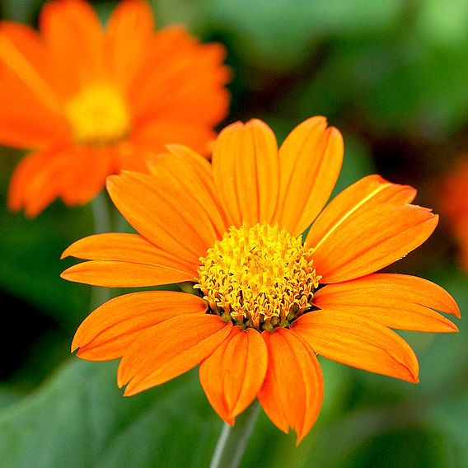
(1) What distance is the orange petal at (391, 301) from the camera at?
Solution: 19 cm.
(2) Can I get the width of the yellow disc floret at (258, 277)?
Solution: 2 cm.
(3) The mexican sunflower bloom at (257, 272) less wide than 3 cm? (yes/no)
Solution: No.
